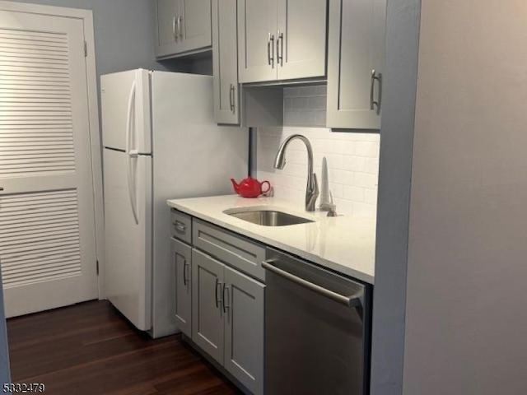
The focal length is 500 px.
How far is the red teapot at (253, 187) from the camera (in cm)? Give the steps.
Edge pixels: (233, 189), (271, 185)
True size ≈ 24.5 cm
Size in pixels = sqrt((271 - 233)^2 + (189 - 185)^2) = 38 px
Distance = focal length * true size / size in pixels = 500 * 24.5 / 38 = 322.4 cm
